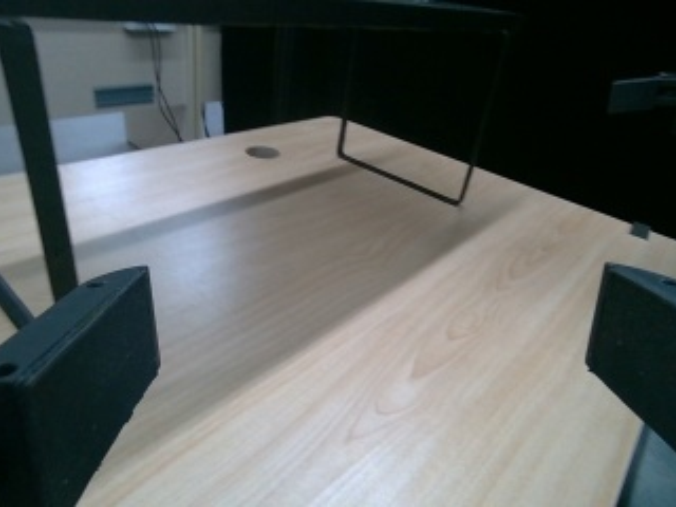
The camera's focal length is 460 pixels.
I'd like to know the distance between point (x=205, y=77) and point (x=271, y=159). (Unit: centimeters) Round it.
It's about 141 cm.

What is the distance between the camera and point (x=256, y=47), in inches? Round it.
The depth is 73 in.

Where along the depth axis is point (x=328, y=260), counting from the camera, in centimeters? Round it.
Around 55 cm.

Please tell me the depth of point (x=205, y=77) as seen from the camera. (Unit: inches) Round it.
79 in or so.

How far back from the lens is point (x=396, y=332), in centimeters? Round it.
Close to 45 cm.

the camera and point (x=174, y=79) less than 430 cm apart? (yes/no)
yes

